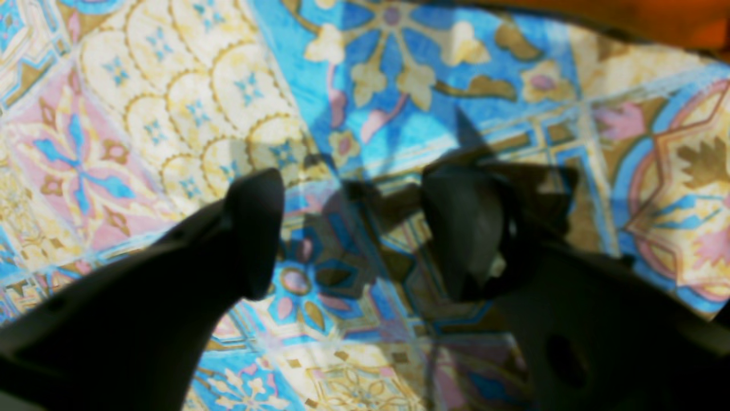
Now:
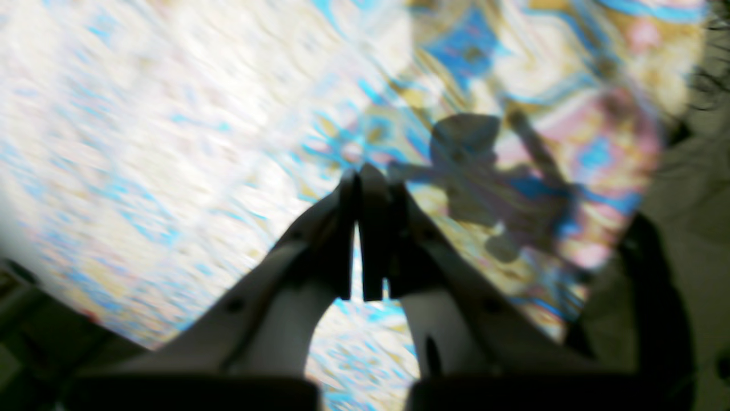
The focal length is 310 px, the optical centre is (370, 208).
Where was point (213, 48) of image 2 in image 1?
[122, 83]
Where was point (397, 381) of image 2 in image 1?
out of view
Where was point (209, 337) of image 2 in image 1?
on the gripper
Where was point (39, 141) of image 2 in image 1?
out of view
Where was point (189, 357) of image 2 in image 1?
on the gripper
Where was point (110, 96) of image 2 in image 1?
out of view
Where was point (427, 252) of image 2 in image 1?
on the gripper
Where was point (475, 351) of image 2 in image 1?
on the gripper
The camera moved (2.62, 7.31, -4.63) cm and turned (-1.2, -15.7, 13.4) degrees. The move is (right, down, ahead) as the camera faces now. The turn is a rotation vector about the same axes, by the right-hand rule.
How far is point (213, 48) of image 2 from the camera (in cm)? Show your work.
In image 1: (122, 83)
Lens distortion: small
Without the rotation = (122, 83) rotated by (1.2, 15.7, -13.4) degrees = (219, 139)
Disparity in y = 139 - 48 = 91 px
Pixels from centre = 139 - 208 = -69 px
Depth = (focal length * move down - pixels from centre * move ahead) / disparity = (310 * 7.31 - (-69) * (-4.63)) / 91 = (2266.1 - 319.47) / 91 = 1946.63 / 91 = 21.4 cm
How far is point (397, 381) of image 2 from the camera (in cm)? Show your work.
In image 1: out of view, so can't triangulate
Depth by eye ≈ 33.3 cm
